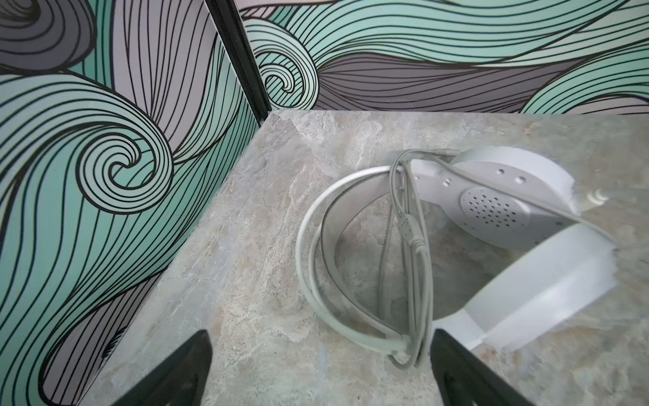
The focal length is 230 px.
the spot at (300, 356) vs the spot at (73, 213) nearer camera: The spot at (300, 356).
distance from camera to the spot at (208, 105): 14.9 in.
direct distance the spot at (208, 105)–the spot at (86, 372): 14.5 in.
